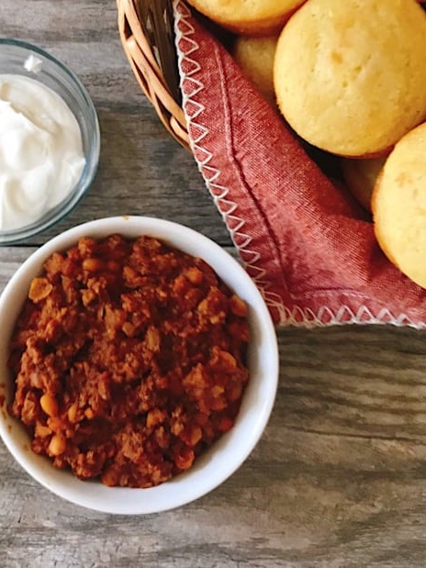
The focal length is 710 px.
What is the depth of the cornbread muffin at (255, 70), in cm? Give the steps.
Opposite edges: (274, 35), (272, 104)
True size ≈ 2.6 cm
Apparent size = √((274 - 272)² + (104 - 35)²) = 69 px
Distance from the camera = focal length × true size / apparent size = 710 × 2.6 / 69 = 26.8 cm
